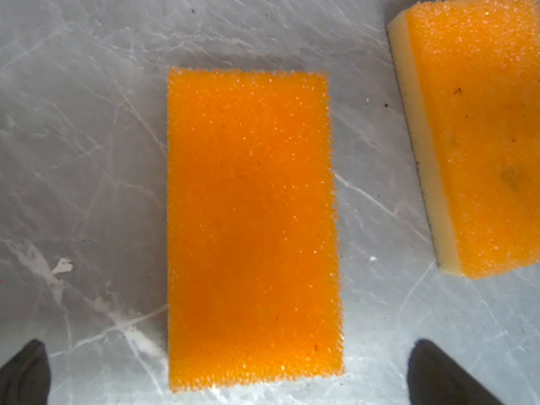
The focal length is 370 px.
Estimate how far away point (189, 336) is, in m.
0.138
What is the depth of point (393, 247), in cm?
17.5
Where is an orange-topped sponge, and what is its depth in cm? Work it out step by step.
Pixel: (249, 178)
Opposite edges: (167, 230), (335, 226)
Size in the image = sqrt((335 - 167)**2 + (230 - 226)**2) = 168 px
True size ~ 6.8 cm
Depth = focal length * true size / size in the image = 370 * 6.8 / 168 = 15.0 cm
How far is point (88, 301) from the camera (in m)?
0.154
